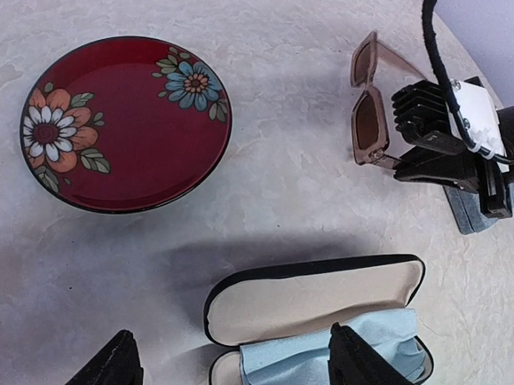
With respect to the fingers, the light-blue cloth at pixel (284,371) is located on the right.
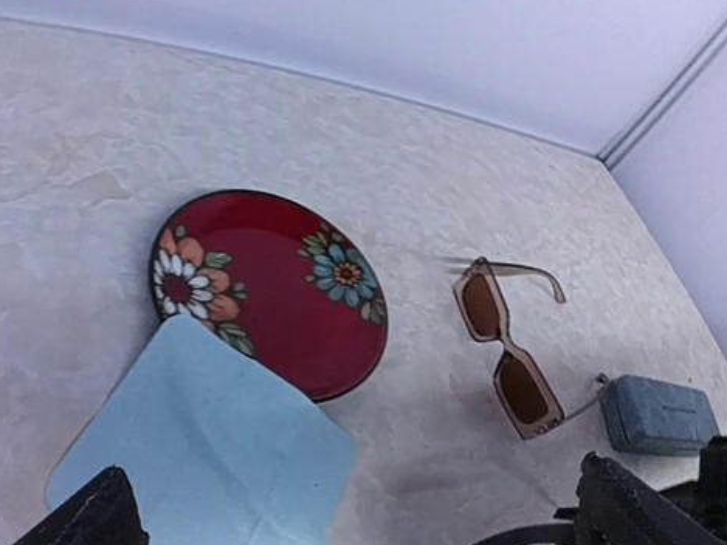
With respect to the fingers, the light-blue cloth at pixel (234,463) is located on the left.
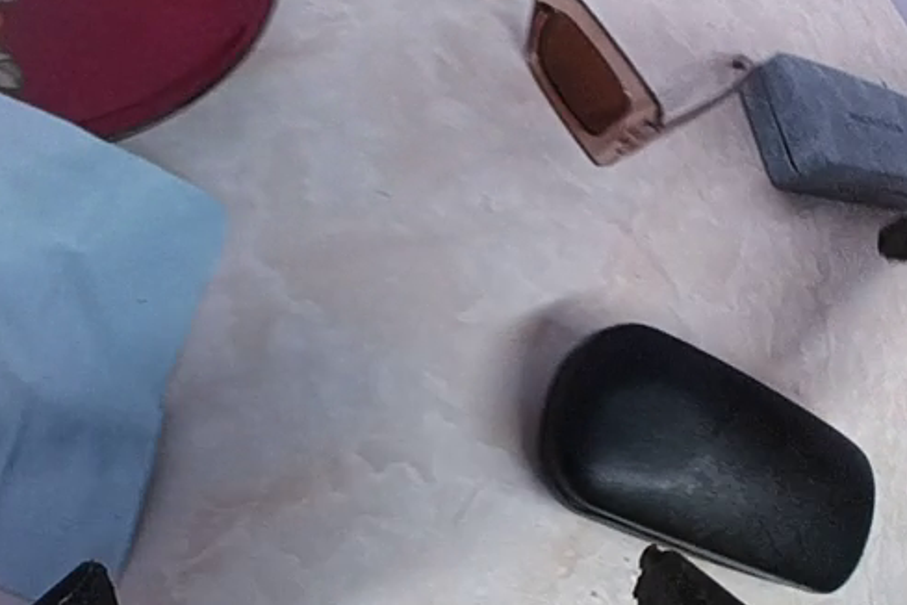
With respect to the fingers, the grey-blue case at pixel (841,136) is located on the right.
